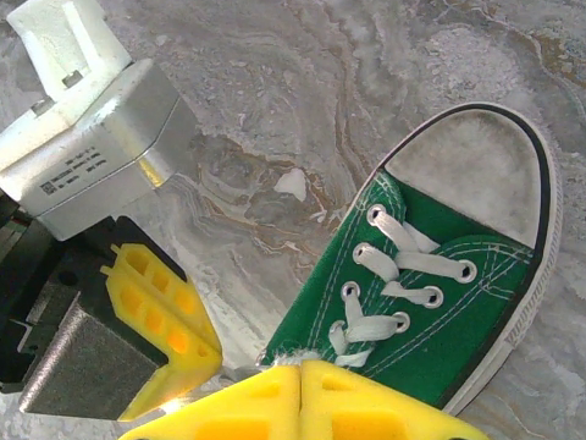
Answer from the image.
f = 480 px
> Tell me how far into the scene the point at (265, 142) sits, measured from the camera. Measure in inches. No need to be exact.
~12in.
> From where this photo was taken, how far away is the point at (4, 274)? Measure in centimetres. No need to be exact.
~14cm.
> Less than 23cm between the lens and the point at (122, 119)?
Yes.
